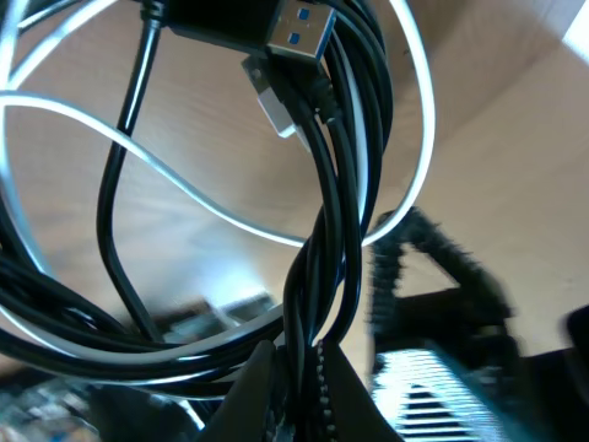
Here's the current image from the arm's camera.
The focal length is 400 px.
Relative to the point at (254, 414), the point at (228, 359) is further back by 48 millimetres.
Of the point at (69, 183) and the point at (90, 69), the more remote from the camera is the point at (69, 183).
The point at (512, 114) appears at a camera distance of 786 millimetres.
